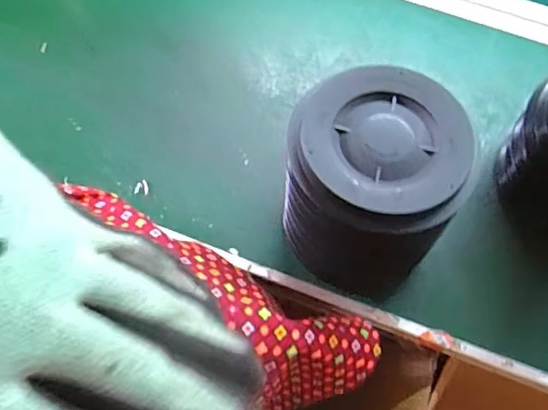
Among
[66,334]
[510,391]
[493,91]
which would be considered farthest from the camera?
[510,391]

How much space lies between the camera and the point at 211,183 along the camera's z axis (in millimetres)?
489

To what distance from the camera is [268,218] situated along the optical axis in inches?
18.66

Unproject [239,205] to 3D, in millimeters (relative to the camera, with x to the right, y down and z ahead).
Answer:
(-31, 1, 481)

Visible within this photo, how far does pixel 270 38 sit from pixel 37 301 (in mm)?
458

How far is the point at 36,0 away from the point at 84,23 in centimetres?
5.9

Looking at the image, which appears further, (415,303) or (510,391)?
(510,391)

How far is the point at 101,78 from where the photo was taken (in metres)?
0.514

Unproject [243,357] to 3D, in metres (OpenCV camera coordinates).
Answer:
(-0.010, 0.052, 0.184)

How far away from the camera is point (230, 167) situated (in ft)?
1.609

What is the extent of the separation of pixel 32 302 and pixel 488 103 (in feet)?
1.597

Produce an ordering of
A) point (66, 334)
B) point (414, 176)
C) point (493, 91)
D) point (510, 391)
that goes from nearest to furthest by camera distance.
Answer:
point (66, 334), point (414, 176), point (493, 91), point (510, 391)

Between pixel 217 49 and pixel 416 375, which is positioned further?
pixel 217 49

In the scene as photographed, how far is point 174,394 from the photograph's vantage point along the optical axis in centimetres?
15.4

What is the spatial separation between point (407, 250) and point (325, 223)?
72mm

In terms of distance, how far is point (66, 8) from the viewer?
1.804 feet

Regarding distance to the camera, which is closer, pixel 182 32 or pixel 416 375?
pixel 416 375

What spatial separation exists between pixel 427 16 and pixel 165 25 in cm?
27.1

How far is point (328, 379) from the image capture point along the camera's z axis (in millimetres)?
390

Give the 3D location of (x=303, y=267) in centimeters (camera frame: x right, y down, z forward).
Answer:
(2.5, 5.3, 45.9)

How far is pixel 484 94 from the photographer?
527 mm

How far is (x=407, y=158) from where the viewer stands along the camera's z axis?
34.3 cm

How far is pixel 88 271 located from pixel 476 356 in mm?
364
